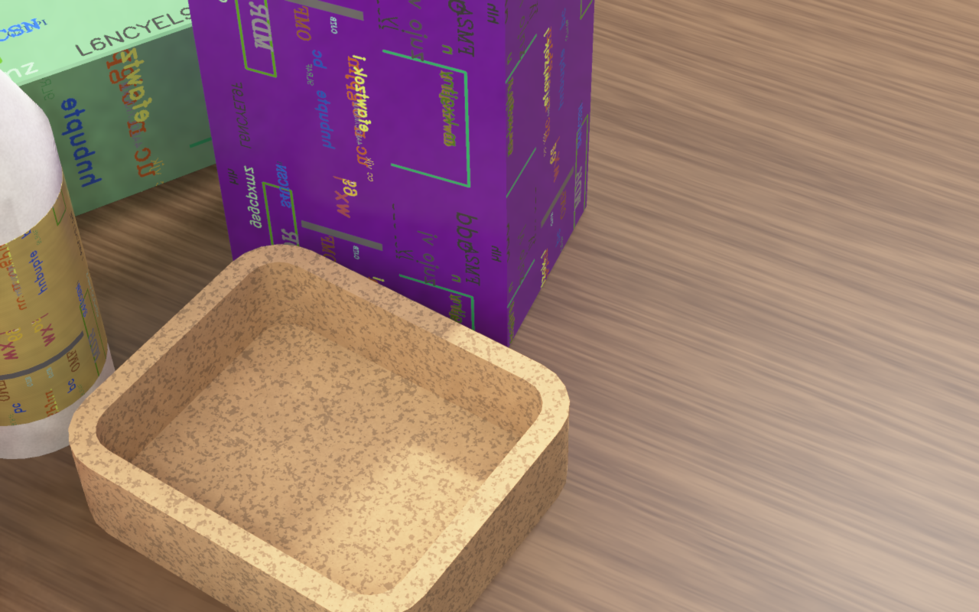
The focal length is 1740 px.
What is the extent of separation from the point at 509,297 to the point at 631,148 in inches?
3.92

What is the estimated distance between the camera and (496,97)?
44.9 centimetres

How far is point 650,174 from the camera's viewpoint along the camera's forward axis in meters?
0.572

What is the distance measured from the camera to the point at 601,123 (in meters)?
0.590

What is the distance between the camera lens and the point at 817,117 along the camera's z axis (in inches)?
23.24

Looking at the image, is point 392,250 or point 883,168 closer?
point 392,250

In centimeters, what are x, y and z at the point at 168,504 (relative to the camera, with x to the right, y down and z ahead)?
(-8.2, 5.1, 44.7)

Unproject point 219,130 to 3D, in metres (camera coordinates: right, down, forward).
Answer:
(-0.078, -0.051, 0.503)

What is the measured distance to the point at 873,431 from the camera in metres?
0.498

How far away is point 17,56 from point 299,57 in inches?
4.25

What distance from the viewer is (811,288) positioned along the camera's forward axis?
0.536 meters

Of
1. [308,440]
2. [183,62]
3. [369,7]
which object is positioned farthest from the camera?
[183,62]

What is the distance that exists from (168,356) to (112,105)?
0.098 metres

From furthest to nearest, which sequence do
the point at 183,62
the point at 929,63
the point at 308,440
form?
the point at 929,63 > the point at 183,62 > the point at 308,440

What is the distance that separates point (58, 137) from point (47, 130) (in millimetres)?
96

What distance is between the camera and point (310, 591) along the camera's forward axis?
0.428m

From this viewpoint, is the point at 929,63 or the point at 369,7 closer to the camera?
the point at 369,7

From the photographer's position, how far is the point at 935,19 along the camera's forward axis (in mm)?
626

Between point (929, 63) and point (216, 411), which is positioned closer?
point (216, 411)

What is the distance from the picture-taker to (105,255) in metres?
0.550

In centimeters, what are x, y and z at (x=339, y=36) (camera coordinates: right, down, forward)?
(-3.9, -7.1, 45.7)

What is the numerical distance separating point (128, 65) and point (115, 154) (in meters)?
0.034

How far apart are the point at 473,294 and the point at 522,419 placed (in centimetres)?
4.3
